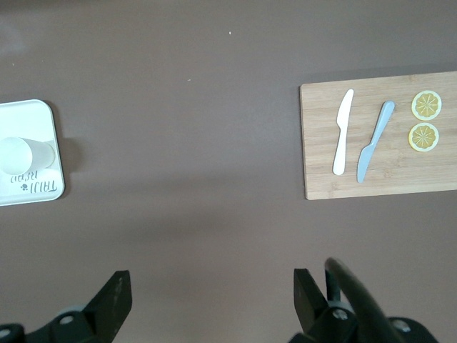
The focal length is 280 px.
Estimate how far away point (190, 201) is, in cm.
60.1
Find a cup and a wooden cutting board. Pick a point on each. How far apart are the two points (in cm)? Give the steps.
Cup: at (22, 153), depth: about 53.1 cm
Wooden cutting board: at (322, 143), depth: about 56.6 cm
Gap in the image plane: about 59.3 cm
Depth gap = 56.6 - 53.1 = 3.5 cm
Total distance = sqrt(gap in the image plane^2 + depth gap^2) = sqrt(59.3^2 + 3.5^2) = 59.4 cm
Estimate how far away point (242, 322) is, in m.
0.621
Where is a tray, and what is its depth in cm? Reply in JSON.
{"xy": [36, 118], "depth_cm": 59.4}
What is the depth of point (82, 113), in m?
0.595
